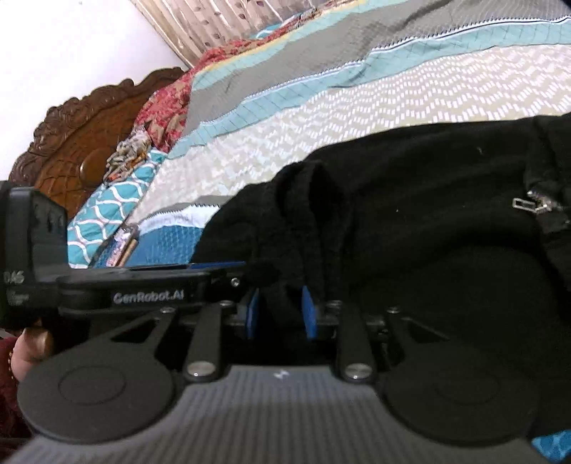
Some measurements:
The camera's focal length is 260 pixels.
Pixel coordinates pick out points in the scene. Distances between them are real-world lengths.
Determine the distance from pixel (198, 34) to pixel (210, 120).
99.7 cm
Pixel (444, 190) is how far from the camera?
15.6 cm
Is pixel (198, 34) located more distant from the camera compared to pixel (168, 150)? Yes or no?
Yes
